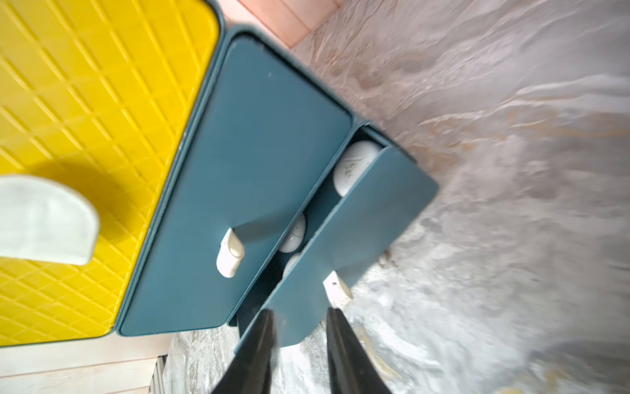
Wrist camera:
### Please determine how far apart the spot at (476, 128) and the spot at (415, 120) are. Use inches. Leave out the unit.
1.7

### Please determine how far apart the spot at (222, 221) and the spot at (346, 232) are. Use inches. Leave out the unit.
2.8

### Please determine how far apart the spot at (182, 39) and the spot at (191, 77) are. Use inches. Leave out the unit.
0.4

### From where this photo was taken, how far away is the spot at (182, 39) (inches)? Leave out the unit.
2.9

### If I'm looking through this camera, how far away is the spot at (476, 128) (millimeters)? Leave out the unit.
144

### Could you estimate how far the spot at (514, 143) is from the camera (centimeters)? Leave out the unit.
12.7

